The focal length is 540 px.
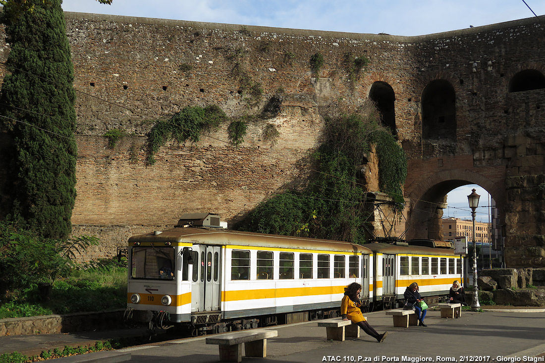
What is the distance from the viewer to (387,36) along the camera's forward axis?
27.4 meters

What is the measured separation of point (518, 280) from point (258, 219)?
34.3ft

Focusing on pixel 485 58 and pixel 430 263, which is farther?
pixel 485 58

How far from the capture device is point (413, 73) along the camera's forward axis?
2723 centimetres

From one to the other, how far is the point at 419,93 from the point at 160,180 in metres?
13.6

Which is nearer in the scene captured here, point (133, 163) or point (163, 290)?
point (163, 290)

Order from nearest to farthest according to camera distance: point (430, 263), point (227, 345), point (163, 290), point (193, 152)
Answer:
point (227, 345), point (163, 290), point (430, 263), point (193, 152)

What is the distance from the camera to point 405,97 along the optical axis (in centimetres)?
2727

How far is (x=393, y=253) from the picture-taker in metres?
18.0

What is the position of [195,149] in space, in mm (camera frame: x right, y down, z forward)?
(-3454, -1453, 24219)

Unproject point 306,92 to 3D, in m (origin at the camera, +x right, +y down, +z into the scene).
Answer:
(1.66, -4.28, 25.89)

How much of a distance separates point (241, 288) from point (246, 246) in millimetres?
942

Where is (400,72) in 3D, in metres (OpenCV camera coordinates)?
(6.48, -5.54, 27.28)

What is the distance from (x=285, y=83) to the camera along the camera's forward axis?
25734 millimetres

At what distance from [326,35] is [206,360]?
2144 cm

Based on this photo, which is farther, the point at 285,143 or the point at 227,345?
the point at 285,143

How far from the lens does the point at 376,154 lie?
26.0 m

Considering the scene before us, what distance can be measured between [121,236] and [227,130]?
6687 millimetres

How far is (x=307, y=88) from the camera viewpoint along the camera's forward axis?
2597 cm

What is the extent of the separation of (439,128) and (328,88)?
716 cm

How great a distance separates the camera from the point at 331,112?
2595 cm

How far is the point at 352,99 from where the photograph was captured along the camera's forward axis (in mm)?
26469

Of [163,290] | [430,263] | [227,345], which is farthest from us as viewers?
[430,263]
